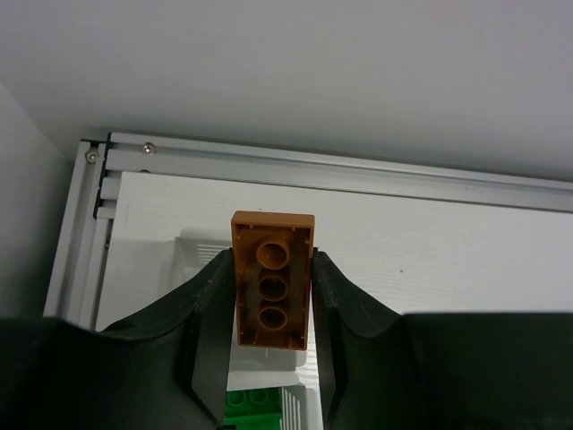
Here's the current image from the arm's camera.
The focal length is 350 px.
Question: I'd like the distance from the camera to the orange brick near column 271, row 290. No need to be exact.
Answer: around 6 inches

Question: dist pixel column 118, row 157 to the orange brick near column 271, row 290? No need to be exact.
Answer: around 10 inches

Question: I'd like to know which is nearer the camera: pixel column 328, row 364 or pixel column 162, row 139.
Answer: pixel column 328, row 364

Question: Which object, pixel column 197, row 365 or pixel column 319, row 130, has more distance to the camera?
Answer: pixel column 319, row 130

